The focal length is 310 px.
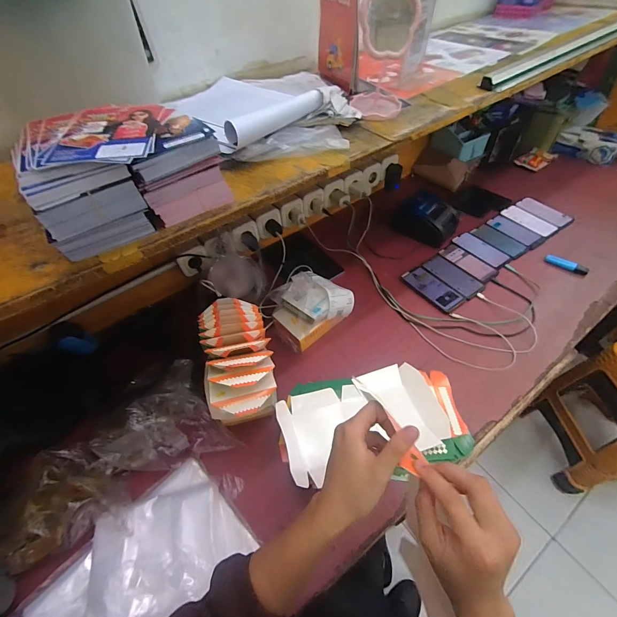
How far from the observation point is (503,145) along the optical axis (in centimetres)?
123.0

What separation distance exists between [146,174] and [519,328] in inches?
32.90

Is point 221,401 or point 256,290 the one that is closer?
point 221,401

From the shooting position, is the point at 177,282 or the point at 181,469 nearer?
the point at 181,469

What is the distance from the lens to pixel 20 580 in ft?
1.744

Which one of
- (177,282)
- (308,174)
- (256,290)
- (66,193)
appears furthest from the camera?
(177,282)

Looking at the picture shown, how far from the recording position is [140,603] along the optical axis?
49.9 cm

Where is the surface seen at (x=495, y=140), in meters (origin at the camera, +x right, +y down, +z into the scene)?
(0.735, -0.662, 1.224)

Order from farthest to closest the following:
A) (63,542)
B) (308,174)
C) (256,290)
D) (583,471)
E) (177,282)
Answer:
(583,471)
(177,282)
(256,290)
(63,542)
(308,174)

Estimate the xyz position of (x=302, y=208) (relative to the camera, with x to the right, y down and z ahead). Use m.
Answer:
(-0.020, -0.318, 0.987)

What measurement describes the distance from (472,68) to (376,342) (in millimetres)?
704

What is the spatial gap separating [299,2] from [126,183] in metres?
0.715

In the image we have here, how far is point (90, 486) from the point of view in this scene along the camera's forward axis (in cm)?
59.1

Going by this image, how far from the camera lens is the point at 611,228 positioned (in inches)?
39.00

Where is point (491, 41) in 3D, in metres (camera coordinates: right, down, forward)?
(0.505, -0.738, 0.859)

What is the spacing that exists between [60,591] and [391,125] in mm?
1007

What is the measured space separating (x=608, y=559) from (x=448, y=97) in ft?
6.026

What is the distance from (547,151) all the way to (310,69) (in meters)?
1.123

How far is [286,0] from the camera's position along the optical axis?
720 mm

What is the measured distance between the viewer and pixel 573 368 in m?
1.165

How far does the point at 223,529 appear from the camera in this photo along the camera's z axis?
1.785 feet

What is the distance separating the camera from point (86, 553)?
556 millimetres
